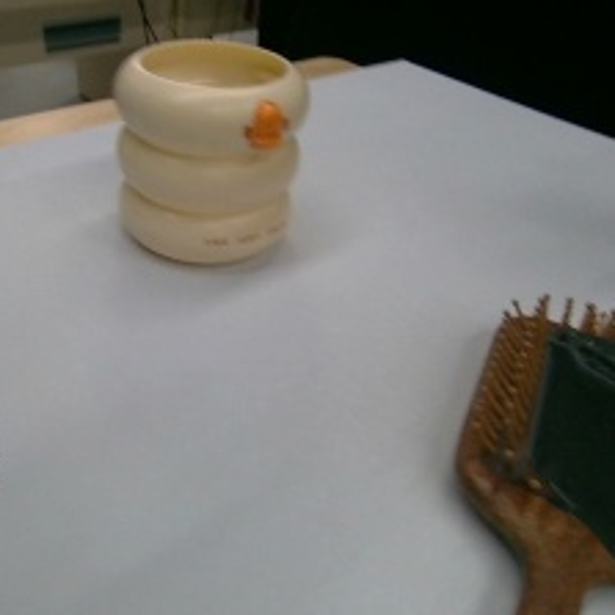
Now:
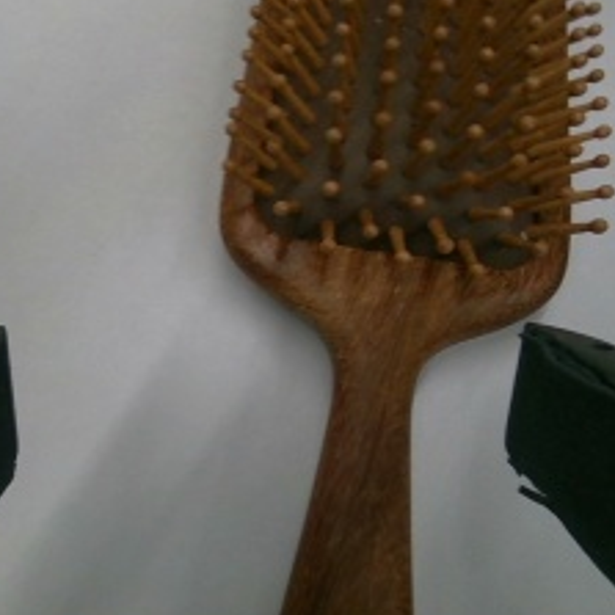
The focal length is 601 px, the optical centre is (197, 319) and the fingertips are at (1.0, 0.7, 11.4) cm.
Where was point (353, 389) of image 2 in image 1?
[541, 580]
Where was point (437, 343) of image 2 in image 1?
[600, 574]
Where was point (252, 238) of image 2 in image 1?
[477, 474]
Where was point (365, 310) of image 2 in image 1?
[551, 536]
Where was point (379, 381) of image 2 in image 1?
[559, 580]
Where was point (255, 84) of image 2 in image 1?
[491, 389]
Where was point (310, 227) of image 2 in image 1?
[517, 477]
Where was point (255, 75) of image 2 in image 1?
[491, 387]
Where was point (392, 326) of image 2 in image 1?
[569, 552]
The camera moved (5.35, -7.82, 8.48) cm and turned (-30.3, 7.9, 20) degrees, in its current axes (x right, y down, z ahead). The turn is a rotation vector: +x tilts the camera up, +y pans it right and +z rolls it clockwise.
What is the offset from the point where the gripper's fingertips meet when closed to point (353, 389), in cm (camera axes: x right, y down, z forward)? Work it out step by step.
In image 1: (541, 580)
Lens distortion: small
Corrected for the turn = (541, 580) rotated by (30.3, -7.9, -20) degrees = (438, 142)
Parallax in y = 142 - 389 = -247 px
Pixels from centre = 142 - 319 = -177 px
Depth = (focal length · move down - pixels from centre · move ahead) / parallax = (601 · (-7.82) - (-177) · 8.48) / (-247) = (-4699.82 - (-1500.96)) / (-247) = -3198.86 / (-247) = 13.0 cm
Right of the camera = (x - centre x) · depth / focal length = (353 - 197) · 13.0 / 601 = 3.4 cm
Down from the camera = (y - centre y) · depth / focal length = (389 - 319) · 13.0 / 601 = 1.5 cm
From the fingertips = (right, down, depth) - fingertips = (3.4, 1.5, 13.0) - (1.0, 0.7, 11.4) = (2.4, 0.8, 1.6) cm
Between the fingers? maybe
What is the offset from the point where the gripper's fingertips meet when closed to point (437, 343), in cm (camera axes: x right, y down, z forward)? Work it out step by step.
In image 1: (600, 574)
Lens distortion: small
Corrected for the turn = (600, 574) rotated by (30.3, -7.9, -20) degrees = (487, 118)
Parallax in y = 118 - 343 = -225 px
Pixels from centre = 118 - 319 = -201 px
Depth = (focal length · move down - pixels from centre · move ahead) / parallax = (601 · (-7.82) - (-201) · 8.48) / (-225) = (-4699.82 - (-1704.48)) / (-225) = -2995.34 / (-225) = 13.3 cm
Right of the camera = (x - centre x) · depth / focal length = (437 - 197) · 13.3 / 601 = 5.3 cm
Down from the camera = (y - centre y) · depth / focal length = (343 - 319) · 13.3 / 601 = 0.5 cm
From the fingertips = (right, down, depth) - fingertips = (5.3, 0.5, 13.3) - (1.0, 0.7, 11.4) = (4.3, -0.2, 1.9) cm
Between the fingers? no
